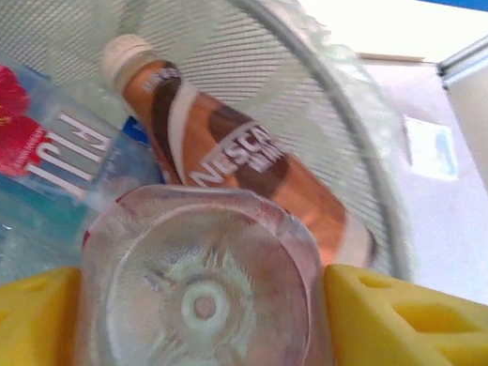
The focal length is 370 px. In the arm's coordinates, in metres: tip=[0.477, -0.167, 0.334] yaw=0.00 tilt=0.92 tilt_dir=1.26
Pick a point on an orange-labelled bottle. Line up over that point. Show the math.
Orange-labelled bottle: pixel (209, 145)
Going straight down, the gripper lands at: (202, 285)
Offset right in the picture: about 0.019 m
Offset up in the picture: about 0.057 m
Picture right, in the arm's axes = (cos(yaw), sin(yaw)) = (cos(0.00), sin(0.00)) = (1.000, 0.000)
Picture up, in the arm's axes = (-sin(yaw), cos(yaw)) = (0.000, 1.000)
Move = offset right * picture right + offset up * picture up = 0.019 * (1.000, 0.000) + 0.057 * (0.000, 1.000) = (0.019, 0.057) m
Goal = tip + move = (0.477, -0.167) + (0.019, 0.057) = (0.496, -0.110) m
Length of the move = sqrt(0.019^2 + 0.057^2) = 0.060 m
Lined up before moving (within 0.02 m)? 0.060 >= 0.02, so no
